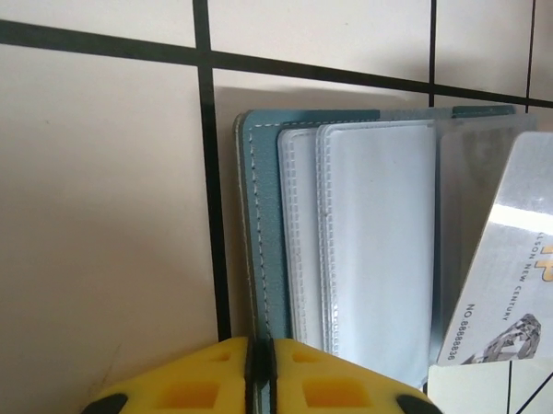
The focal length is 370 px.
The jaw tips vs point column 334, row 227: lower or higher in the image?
Lower
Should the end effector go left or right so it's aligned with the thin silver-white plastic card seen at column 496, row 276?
Right
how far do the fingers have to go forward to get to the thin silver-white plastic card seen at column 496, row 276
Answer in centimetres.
About 2.7 centimetres
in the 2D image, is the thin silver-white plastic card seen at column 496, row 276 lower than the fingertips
No
